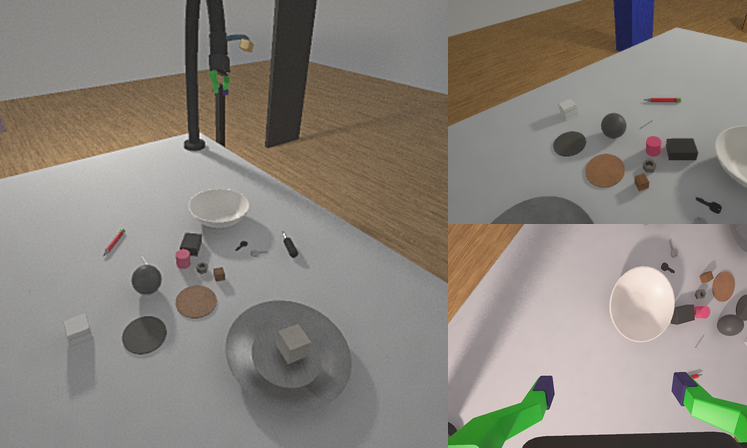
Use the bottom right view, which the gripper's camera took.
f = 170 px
1. How far does the cylinder seen at x=701, y=312 lie from the point of view of this shot, in centimetres?
About 49.1cm.
2. Kindly provide the distance between the key seen at x=667, y=268 and the block seen at x=706, y=276. Give it in centimetres.
About 12.5cm.
3. How far into the scene is the key seen at x=667, y=268, counting from the camera, in centimetres?
About 46.8cm.
4. How far does the bowl seen at x=642, y=304 lie from the point of view of this shot, in centimetres?
About 46.1cm.
5. how far away is the block seen at x=706, y=276 from the camera in this shot
Give it in centimetres.
About 49.2cm.
6. From the camera's point of view, which is nearer: the box seen at x=683, y=314 or the point at x=729, y=393?
The box seen at x=683, y=314.
7. What distance is the nut seen at x=699, y=295 from the camera at, in centimetres?
About 50.5cm.
8. Give me the depth of the point at x=636, y=325. Give it in centimetres.
About 46.2cm.
